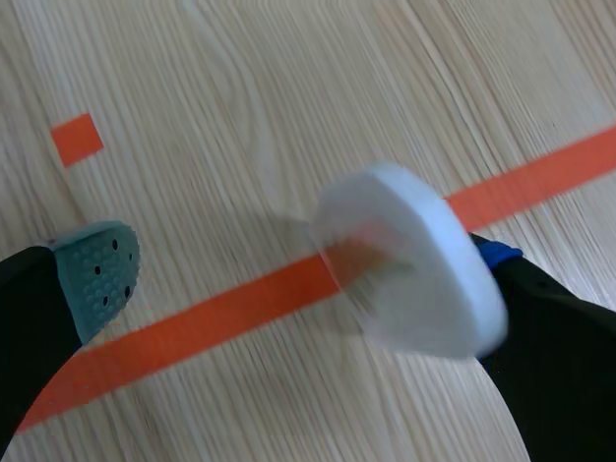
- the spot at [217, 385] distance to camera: 17 centimeters.
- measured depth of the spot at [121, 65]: 19 centimeters.
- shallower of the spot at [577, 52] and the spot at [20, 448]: The spot at [20, 448].
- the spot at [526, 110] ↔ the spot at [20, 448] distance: 27 centimeters.
